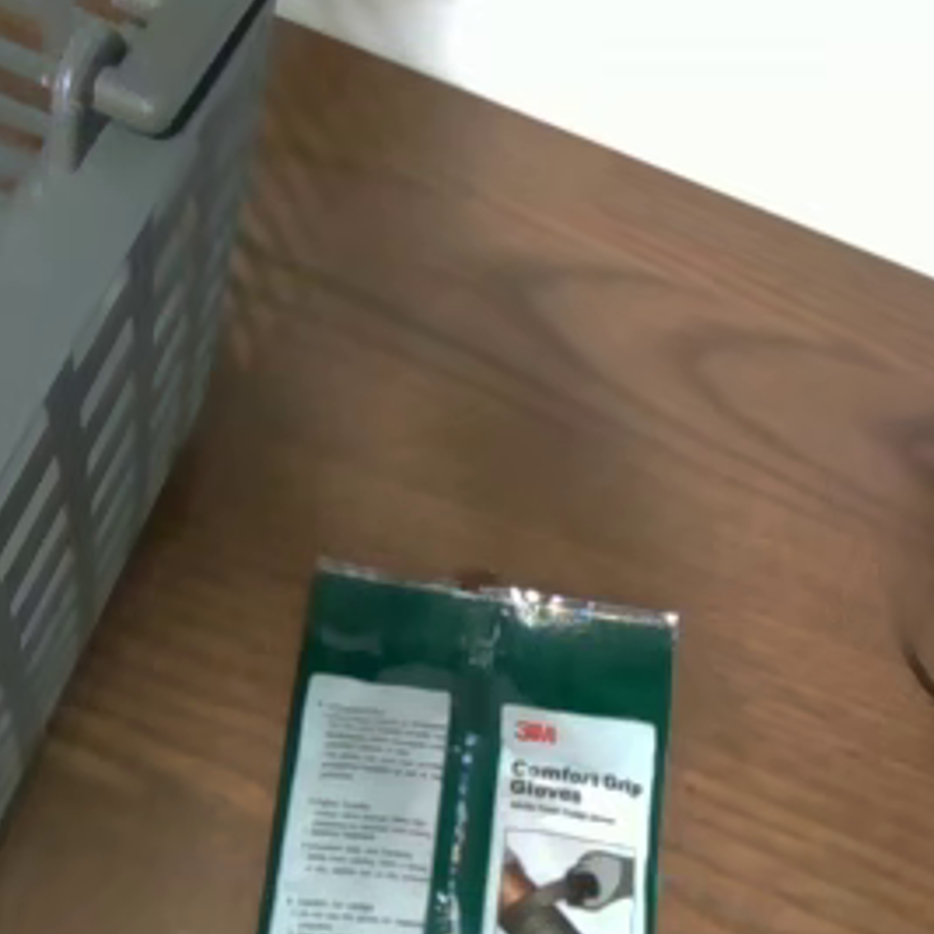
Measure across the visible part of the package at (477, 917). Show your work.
Physical span: about 13.7 cm
Opposite edges: (267, 901), (651, 931)
Apparent span = sqrt((651 - 267)^2 + (931 - 901)^2) = 385 px
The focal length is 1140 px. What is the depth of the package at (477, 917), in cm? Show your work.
Depth = focal length * physical span / apparent span = 1140 * 13.7 / 385 = 40.6 cm
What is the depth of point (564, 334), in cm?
50.6
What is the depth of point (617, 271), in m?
0.526
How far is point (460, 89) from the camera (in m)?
0.539
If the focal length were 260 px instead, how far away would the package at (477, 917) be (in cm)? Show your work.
Depth = focal length * physical span / apparent span = 260 * 13.7 / 385 = 9.3 cm
